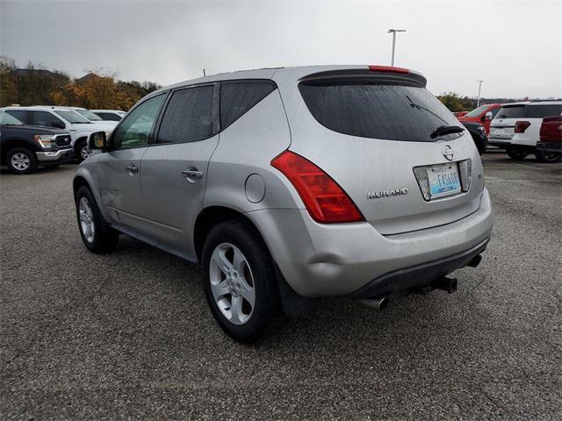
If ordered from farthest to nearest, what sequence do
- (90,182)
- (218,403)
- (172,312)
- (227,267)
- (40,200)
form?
1. (40,200)
2. (90,182)
3. (172,312)
4. (227,267)
5. (218,403)

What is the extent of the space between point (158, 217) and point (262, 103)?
1.37 m

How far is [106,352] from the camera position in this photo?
2.70 metres

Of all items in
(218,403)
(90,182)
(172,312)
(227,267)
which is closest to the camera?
(218,403)

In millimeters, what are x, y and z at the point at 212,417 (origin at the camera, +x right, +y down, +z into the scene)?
(-333, 1013, 2121)

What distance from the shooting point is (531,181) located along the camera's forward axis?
9.61 m

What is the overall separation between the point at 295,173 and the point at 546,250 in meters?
3.75

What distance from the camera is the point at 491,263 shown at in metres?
4.24

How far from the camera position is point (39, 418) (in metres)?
2.12

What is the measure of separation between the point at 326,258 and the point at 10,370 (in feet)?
6.43

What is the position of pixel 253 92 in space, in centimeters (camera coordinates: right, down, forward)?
(-17, -75, 273)

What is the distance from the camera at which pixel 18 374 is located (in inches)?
97.8

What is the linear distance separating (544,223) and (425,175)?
4.45 m

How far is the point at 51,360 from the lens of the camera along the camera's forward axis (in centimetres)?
262

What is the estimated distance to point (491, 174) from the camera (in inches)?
428

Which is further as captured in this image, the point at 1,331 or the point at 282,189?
the point at 1,331

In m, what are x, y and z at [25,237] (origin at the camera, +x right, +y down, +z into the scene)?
(-3.20, 0.33, 5.41)

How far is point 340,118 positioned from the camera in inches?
93.0

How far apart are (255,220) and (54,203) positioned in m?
6.46

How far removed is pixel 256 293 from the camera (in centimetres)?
247

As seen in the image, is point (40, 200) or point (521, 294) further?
point (40, 200)

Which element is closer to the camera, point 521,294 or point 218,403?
point 218,403

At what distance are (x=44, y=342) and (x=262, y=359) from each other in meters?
1.45
